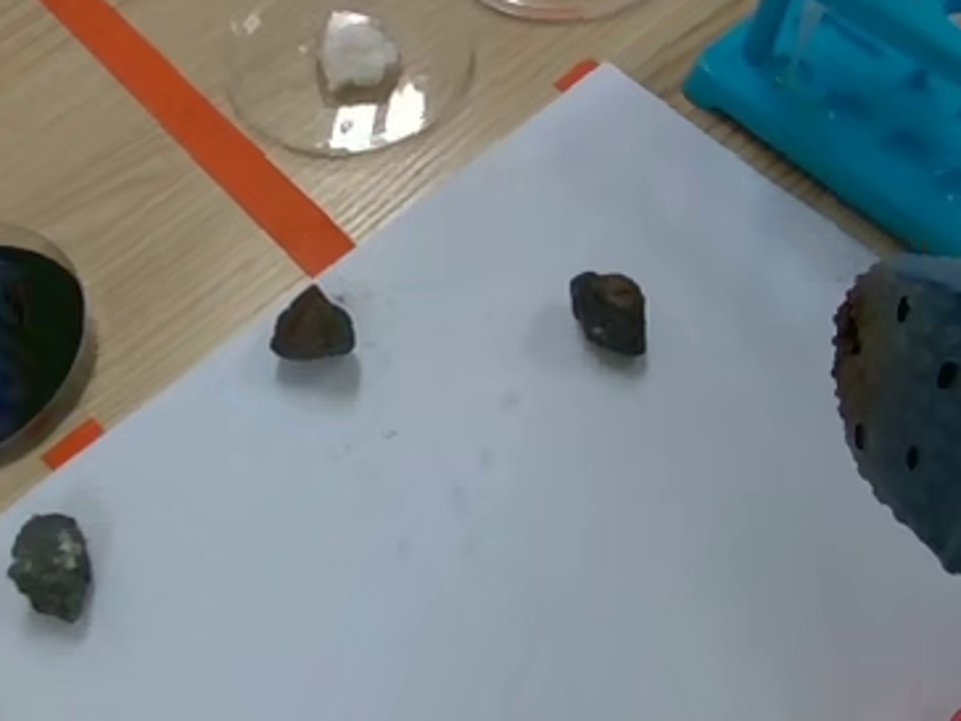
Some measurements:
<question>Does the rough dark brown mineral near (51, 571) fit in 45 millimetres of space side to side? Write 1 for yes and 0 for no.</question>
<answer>1</answer>
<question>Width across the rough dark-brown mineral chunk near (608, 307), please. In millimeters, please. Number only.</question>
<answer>20</answer>
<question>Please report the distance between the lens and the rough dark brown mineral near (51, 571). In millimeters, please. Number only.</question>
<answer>279</answer>
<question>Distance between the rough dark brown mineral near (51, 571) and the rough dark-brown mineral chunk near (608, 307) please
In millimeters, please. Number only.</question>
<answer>172</answer>
